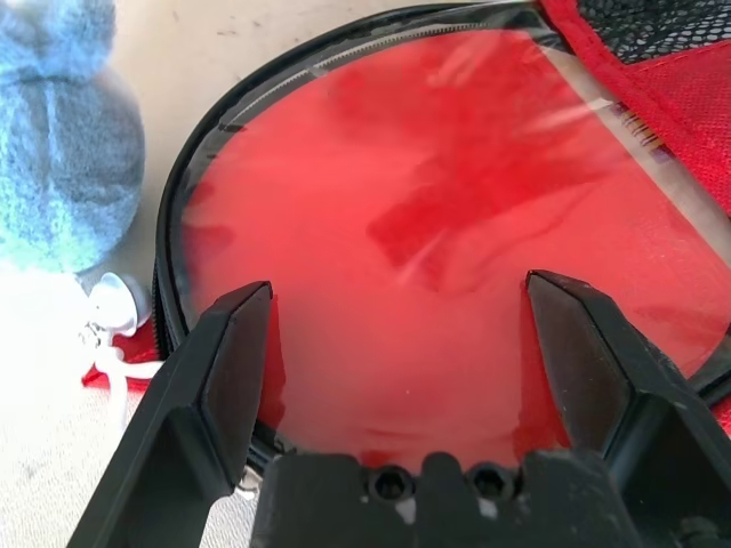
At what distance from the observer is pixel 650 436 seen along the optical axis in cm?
7.5

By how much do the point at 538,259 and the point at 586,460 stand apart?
0.08 meters

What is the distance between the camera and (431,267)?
136 millimetres

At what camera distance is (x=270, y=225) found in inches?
5.86

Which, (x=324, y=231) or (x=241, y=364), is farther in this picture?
(x=324, y=231)

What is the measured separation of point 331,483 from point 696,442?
0.176 feet

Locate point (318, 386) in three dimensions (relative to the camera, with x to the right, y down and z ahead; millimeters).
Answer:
(-13, 30, 122)

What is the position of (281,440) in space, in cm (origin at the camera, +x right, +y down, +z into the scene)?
(-2.2, 4.2, 11.5)

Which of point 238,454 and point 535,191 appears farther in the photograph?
point 535,191

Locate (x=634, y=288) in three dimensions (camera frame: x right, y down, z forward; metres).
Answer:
(0.076, 0.003, 0.128)

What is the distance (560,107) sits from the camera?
0.534ft

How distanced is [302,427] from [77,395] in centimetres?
8.4

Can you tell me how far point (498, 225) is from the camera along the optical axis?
0.14 metres

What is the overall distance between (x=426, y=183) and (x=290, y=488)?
0.371 feet

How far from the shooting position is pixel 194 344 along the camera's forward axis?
0.09 m

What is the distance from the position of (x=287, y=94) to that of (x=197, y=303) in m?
0.09

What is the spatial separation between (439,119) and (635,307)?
91 mm

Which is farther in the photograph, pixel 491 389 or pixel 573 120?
pixel 573 120

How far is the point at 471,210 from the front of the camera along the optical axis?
145 millimetres

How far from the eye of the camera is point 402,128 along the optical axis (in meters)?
0.16

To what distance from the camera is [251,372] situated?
0.10 m
